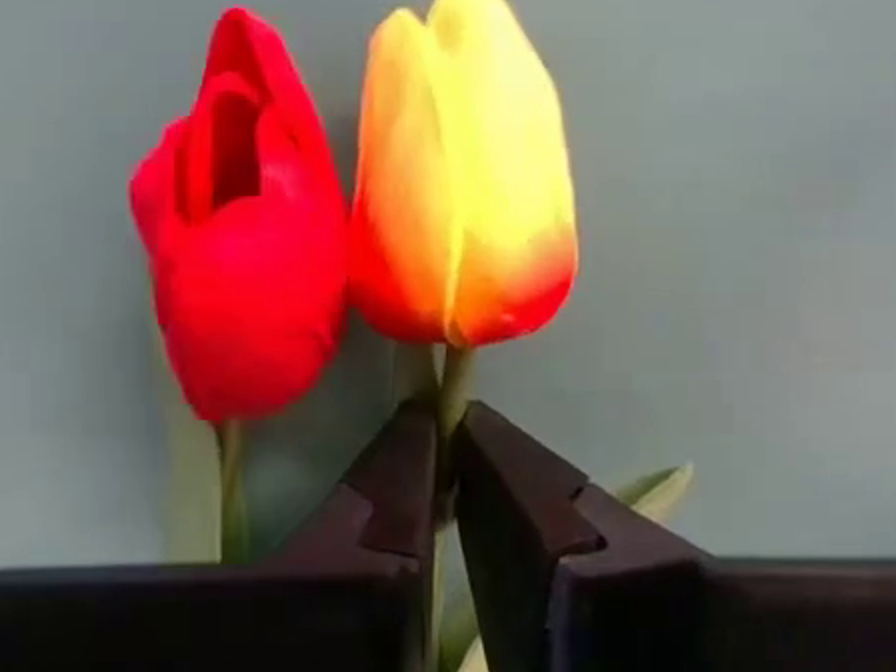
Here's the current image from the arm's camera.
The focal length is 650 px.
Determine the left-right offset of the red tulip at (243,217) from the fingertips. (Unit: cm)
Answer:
2.9 cm left
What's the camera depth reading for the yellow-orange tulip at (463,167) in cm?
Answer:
7.7 cm
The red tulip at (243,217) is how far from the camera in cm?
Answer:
7.8 cm
